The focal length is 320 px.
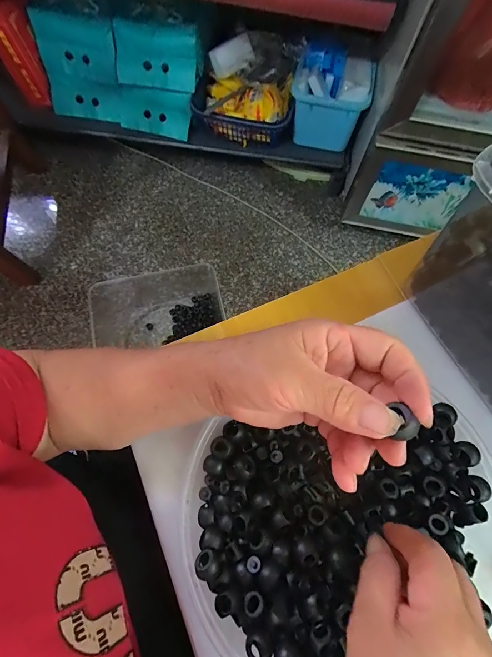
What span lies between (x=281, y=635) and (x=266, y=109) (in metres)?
1.079

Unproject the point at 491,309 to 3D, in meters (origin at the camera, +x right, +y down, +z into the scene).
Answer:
(0.184, -0.014, 0.243)

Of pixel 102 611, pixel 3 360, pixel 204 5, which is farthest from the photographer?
pixel 204 5

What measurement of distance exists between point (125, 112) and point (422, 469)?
46.81 inches

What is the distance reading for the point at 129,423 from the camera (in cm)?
24.5

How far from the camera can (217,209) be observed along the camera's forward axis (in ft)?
3.445

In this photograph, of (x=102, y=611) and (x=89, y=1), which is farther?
(x=89, y=1)

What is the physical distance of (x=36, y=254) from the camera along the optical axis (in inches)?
40.24

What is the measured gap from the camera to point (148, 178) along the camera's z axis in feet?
3.639

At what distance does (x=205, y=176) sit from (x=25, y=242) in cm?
64.3

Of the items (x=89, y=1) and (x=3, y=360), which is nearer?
(x=3, y=360)

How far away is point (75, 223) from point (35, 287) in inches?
9.79

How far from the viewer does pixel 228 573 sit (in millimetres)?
224

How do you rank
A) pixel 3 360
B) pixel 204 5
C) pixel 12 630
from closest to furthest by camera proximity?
pixel 12 630, pixel 3 360, pixel 204 5

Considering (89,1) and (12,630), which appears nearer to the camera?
(12,630)

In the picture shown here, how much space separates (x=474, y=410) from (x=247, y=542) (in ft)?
0.763

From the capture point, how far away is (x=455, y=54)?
0.668m

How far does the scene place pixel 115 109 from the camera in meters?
1.002

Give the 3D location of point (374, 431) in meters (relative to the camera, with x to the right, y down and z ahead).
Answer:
(0.059, 0.047, 0.148)

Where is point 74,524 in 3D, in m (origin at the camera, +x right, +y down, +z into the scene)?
(-0.105, 0.120, 0.198)

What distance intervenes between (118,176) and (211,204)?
1.190ft

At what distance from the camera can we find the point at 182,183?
1.111 metres

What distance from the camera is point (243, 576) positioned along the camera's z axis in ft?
0.732
